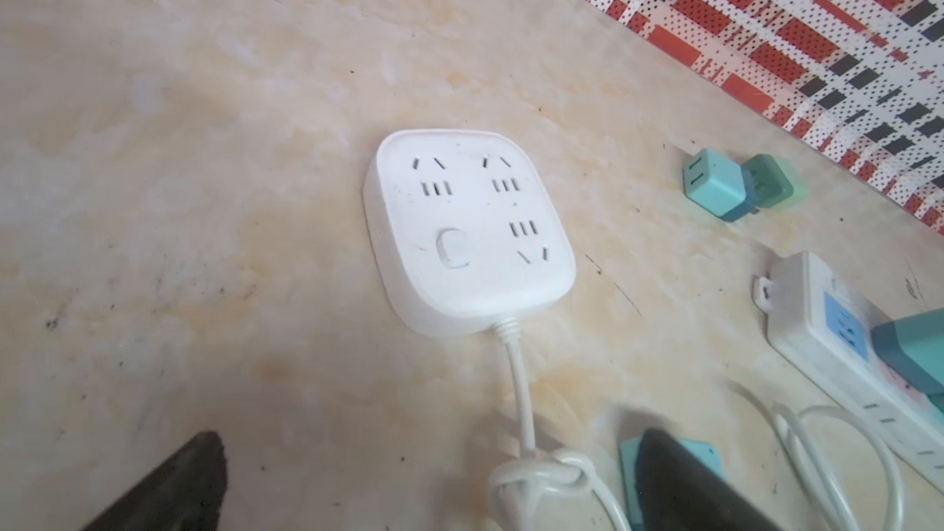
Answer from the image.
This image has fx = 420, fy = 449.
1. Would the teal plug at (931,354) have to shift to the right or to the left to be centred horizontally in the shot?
left
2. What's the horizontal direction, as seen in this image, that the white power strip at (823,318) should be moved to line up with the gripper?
left
